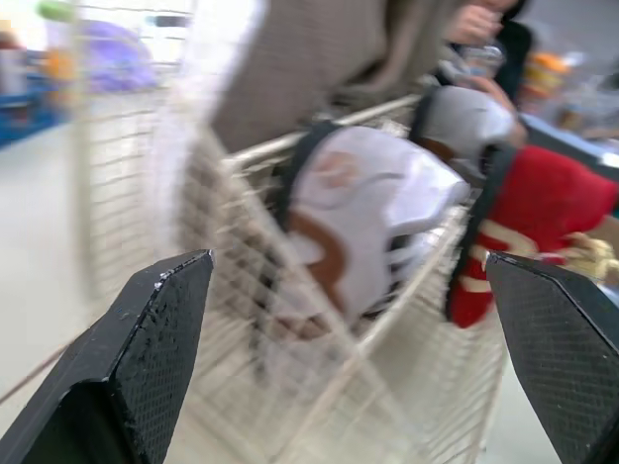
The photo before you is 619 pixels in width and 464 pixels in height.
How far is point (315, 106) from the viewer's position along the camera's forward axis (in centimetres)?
18.3

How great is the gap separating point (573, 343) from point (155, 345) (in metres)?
0.072

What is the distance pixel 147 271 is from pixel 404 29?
7.24 inches

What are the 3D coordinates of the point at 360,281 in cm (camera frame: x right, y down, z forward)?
(2.2, 2.1, 16.6)

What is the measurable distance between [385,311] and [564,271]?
0.343 ft

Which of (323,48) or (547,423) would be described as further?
(323,48)

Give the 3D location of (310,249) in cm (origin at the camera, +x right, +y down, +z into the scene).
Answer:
(0.1, 0.8, 16.8)

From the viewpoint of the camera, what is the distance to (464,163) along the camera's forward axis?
0.878 ft

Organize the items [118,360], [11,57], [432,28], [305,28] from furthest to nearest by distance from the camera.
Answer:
[11,57], [432,28], [305,28], [118,360]

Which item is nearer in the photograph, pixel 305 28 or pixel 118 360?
pixel 118 360

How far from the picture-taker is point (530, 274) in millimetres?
82

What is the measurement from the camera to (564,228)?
23.7 centimetres

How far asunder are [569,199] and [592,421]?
205 mm

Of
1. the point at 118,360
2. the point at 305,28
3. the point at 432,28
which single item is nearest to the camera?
the point at 118,360

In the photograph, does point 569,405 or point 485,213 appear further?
point 485,213

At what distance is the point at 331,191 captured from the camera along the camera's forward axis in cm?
16.2

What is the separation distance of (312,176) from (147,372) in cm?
11.5

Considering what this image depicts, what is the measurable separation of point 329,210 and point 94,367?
11.7 cm

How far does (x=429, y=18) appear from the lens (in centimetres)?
21.3

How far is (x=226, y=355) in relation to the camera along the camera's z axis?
0.917ft

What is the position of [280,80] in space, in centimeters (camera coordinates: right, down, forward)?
(-1.2, -6.6, 17.2)

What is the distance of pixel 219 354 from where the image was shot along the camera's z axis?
0.278 meters

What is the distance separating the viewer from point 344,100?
0.201 metres
